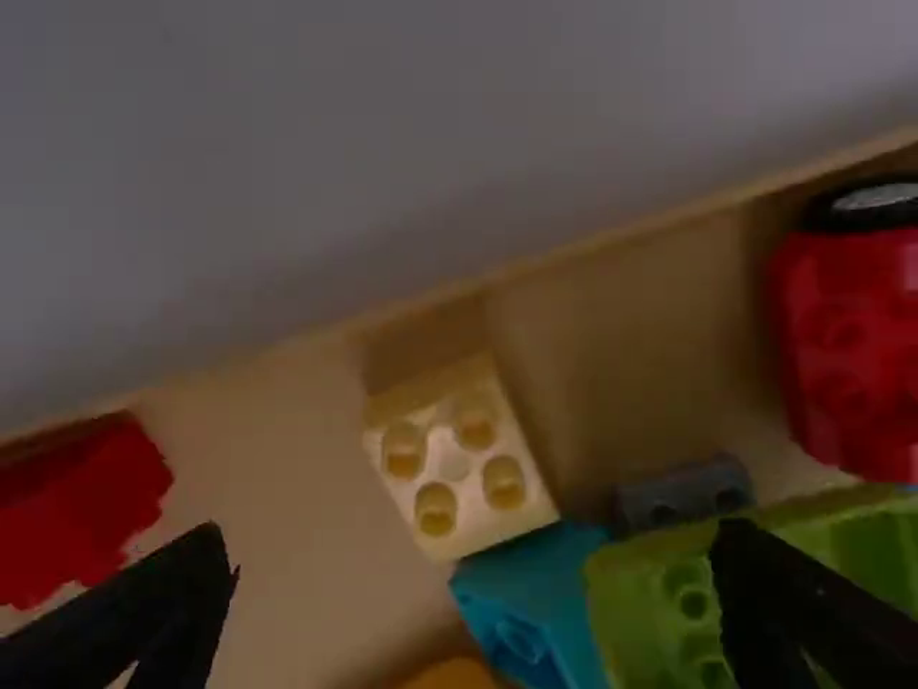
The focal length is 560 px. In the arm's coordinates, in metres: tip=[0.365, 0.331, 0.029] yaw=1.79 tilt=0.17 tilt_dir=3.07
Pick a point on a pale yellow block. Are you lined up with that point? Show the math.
Pale yellow block: pixel (456, 457)
Spot straight below the gripper: (466, 468)
Error right in the image ≈ -0.002 m
Error up in the image ≈ 0.003 m
Image right, in the arm's axes = (cos(yaw), sin(yaw)) = (cos(1.79), sin(1.79)) = (-0.217, 0.976)
Image up, in the arm's axes = (-sin(yaw), cos(yaw)) = (-0.976, -0.217)
Move = error right × image right + error up × image up = -0.002 × (-0.217, 0.976) + 0.003 × (-0.976, -0.217) = (-0.002, -0.003) m
New position = tip + move = (0.365, 0.331) + (-0.002, -0.003) = (0.363, 0.328) m
Length of the move = √((-0.002)² + (-0.003)²) = 0.004 m
Lined up (within 0.02 m)? 0.004 < 0.02, so yes
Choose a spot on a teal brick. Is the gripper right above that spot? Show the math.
Teal brick: pixel (531, 610)
Spot straight below the gripper: (466, 468)
Error right in the image ≈ 0.013 m
Error up in the image ≈ -0.032 m
Image right, in the arm's axes = (cos(yaw), sin(yaw)) = (cos(1.79), sin(1.79)) = (-0.217, 0.976)
Image up, in the arm's axes = (-sin(yaw), cos(yaw)) = (-0.976, -0.217)
Move = error right × image right + error up × image up = 0.013 × (-0.217, 0.976) + (-0.032) × (-0.976, -0.217) = (0.028, 0.020) m
New position = tip + move = (0.365, 0.331) + (0.028, 0.020) = (0.393, 0.351) m
Length of the move = √(0.028² + 0.020²) = 0.034 m
Lined up (within 0.02 m)? 0.034 ≥ 0.02, so no
